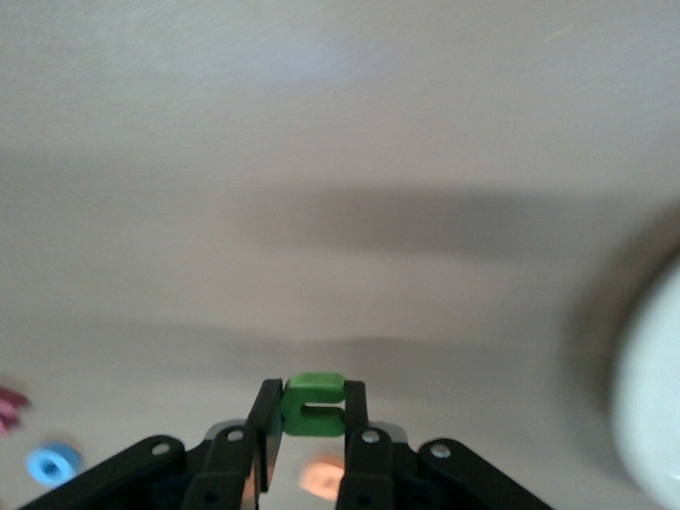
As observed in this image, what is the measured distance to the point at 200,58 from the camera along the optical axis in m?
0.177

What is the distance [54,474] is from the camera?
237 millimetres

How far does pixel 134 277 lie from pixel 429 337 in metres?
0.155

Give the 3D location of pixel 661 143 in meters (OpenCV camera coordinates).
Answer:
(0.144, -0.051, 0.184)

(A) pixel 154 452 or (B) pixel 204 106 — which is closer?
(A) pixel 154 452

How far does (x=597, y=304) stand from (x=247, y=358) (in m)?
0.184

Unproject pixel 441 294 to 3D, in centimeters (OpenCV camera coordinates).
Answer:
(5.0, 1.9, 20.8)

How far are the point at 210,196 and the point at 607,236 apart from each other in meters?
0.191

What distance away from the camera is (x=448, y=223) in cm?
19.7

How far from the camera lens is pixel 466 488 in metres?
0.095

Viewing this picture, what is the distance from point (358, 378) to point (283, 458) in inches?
2.77

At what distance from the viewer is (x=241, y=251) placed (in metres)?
0.203

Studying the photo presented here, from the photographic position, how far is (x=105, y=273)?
0.680ft

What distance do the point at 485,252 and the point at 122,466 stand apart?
0.168 m

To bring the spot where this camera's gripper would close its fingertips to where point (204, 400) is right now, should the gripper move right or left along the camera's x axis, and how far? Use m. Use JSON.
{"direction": "left", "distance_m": 0.067}

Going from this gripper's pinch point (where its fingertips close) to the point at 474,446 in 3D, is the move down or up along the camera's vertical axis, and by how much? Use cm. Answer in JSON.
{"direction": "down", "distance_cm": 5.0}

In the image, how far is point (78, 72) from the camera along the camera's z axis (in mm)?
179

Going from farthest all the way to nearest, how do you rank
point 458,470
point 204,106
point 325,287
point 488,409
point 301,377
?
1. point 488,409
2. point 325,287
3. point 204,106
4. point 301,377
5. point 458,470

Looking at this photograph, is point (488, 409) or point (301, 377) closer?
point (301, 377)

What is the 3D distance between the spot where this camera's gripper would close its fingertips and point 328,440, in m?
0.085

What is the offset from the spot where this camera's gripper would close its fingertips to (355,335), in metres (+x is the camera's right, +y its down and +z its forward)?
(0.017, -0.019, 0.052)

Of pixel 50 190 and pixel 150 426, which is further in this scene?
pixel 150 426

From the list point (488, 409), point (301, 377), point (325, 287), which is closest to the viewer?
point (301, 377)

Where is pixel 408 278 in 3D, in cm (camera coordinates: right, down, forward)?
(3.3, 1.1, 20.6)

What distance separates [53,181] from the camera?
194 mm

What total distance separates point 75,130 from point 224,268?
9.2 cm

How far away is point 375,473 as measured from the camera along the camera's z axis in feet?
0.326
